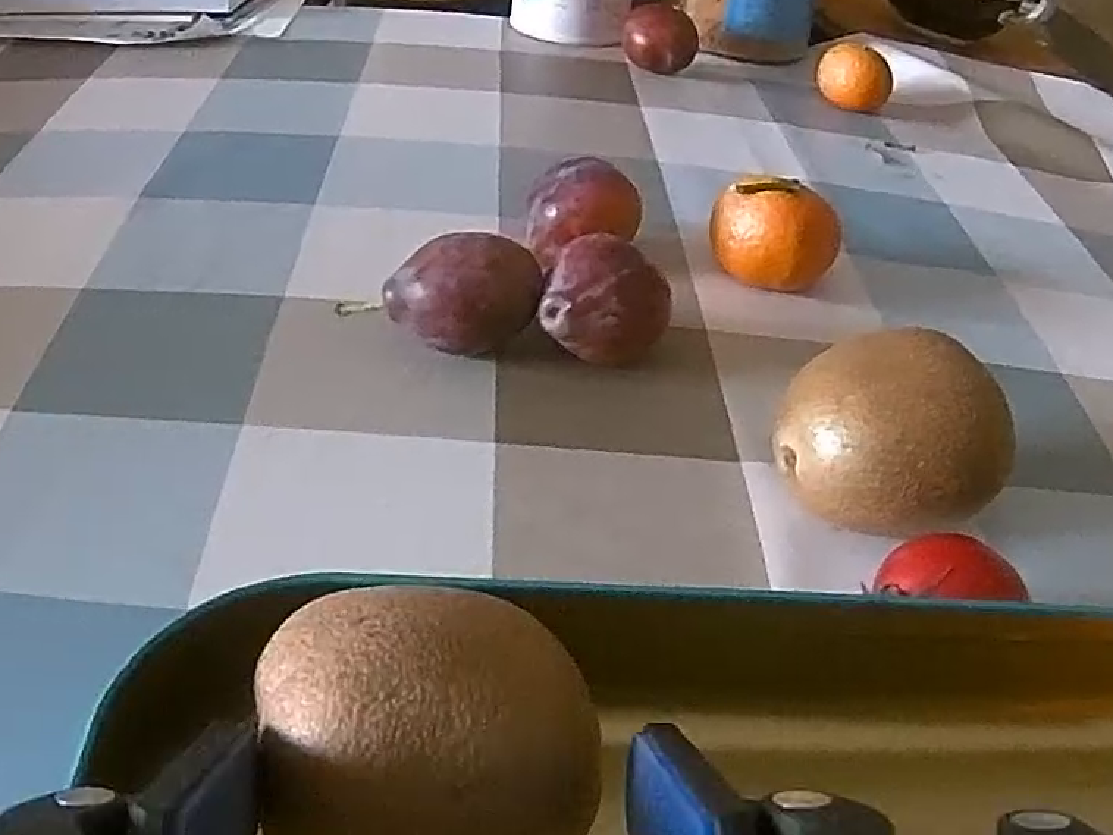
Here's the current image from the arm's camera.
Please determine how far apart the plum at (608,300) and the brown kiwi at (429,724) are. They're about 16.2 cm apart.
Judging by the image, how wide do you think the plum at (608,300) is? Just about 3.6 cm.
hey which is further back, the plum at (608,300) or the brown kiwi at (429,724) The plum is the farther one.
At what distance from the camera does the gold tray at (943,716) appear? Around 20.3 cm.
